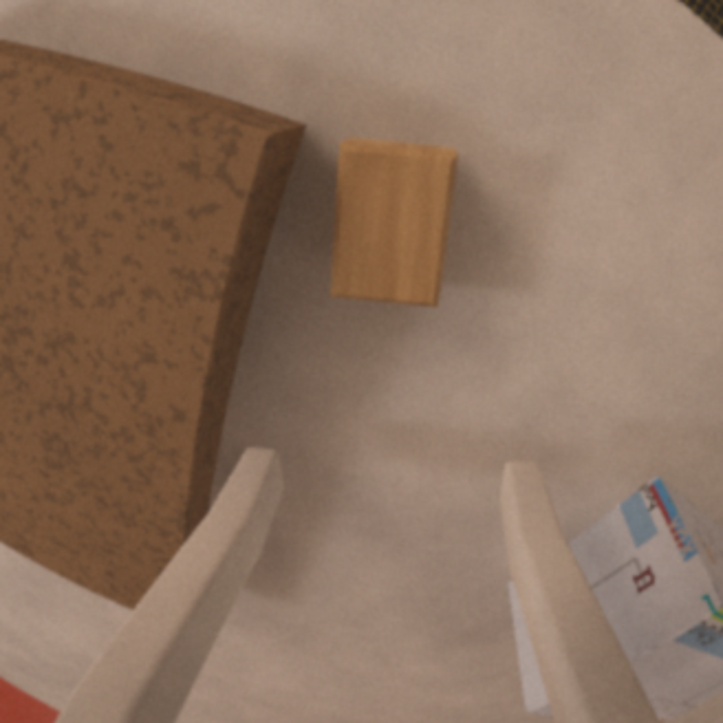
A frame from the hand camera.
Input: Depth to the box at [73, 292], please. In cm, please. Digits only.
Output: 11.1
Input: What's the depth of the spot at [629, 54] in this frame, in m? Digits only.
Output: 0.096
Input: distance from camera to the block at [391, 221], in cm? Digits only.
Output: 10.8
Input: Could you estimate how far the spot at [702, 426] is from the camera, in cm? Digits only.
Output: 14.7
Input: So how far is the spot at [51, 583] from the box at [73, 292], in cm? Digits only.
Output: 23.2
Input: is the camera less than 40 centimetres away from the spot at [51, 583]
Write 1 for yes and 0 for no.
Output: 1
